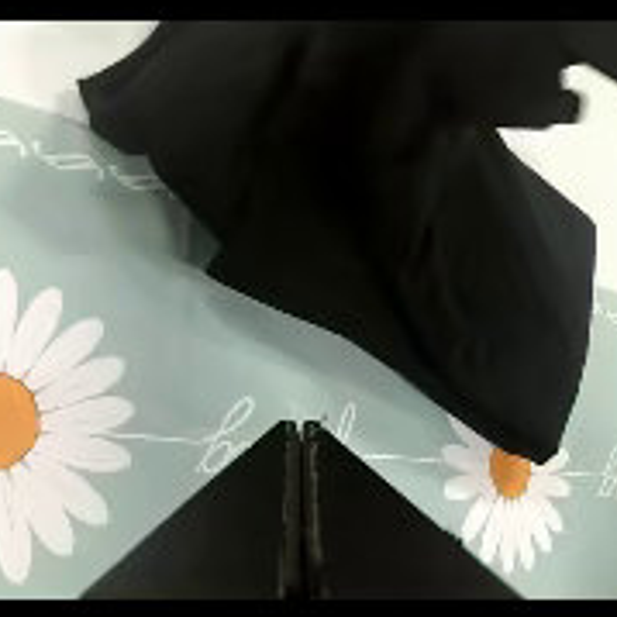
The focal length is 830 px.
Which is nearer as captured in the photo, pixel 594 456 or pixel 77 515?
pixel 77 515

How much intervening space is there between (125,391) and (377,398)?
0.147 m

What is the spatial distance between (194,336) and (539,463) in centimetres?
23.9

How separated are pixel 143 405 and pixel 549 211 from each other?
12.04 inches

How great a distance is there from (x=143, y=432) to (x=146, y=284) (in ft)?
0.216

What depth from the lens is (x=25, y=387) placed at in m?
0.330

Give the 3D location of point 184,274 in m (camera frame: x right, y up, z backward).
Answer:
(-0.057, 0.016, -0.384)

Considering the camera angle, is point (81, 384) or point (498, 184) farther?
point (498, 184)

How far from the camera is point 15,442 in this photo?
32.4 centimetres

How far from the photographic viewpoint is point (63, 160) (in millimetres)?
356

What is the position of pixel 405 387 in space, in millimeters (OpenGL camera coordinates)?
(54, -44, -460)

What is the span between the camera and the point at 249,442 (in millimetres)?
391

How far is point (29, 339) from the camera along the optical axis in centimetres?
33.4

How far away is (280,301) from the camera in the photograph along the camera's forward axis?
0.409 metres

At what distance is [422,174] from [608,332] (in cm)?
23.0

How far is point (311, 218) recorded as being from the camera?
0.419 meters

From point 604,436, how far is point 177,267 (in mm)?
344

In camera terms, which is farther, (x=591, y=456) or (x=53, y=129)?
(x=591, y=456)

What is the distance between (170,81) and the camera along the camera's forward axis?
385 mm

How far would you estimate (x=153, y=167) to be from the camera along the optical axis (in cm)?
38.1

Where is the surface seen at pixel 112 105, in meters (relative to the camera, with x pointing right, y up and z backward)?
(-0.087, 0.091, -0.370)
